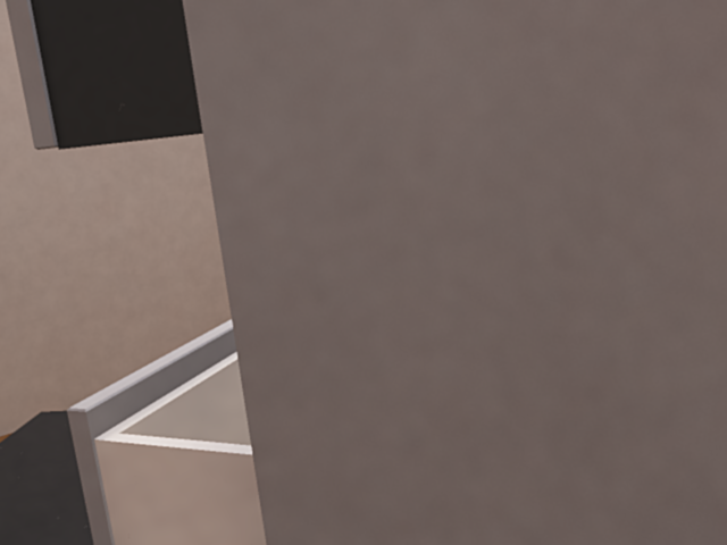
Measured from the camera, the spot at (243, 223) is 30.9 centimetres away.
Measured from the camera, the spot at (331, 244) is 29.7 centimetres away.
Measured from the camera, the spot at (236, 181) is 30.6 centimetres away.
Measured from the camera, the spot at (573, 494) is 28.3 centimetres away.
